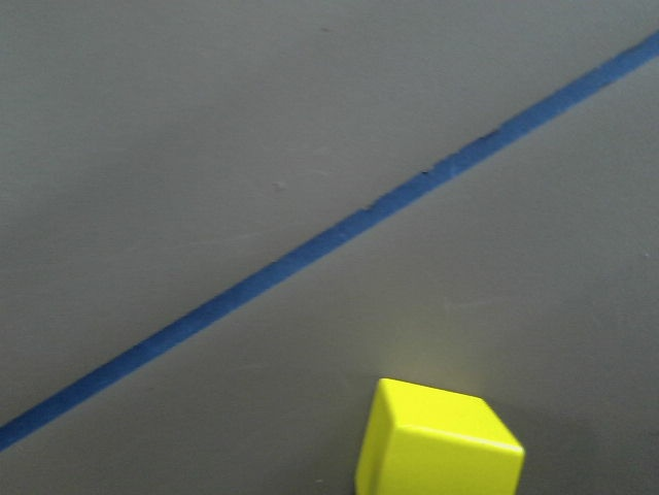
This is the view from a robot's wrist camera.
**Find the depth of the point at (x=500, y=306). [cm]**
The camera is 21.9 cm from the point at (x=500, y=306).

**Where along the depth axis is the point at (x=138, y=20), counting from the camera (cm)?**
21.2 cm from the camera.

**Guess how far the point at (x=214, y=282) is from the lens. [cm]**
Depth: 21.8 cm.

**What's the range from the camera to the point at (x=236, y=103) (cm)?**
21.4 cm.

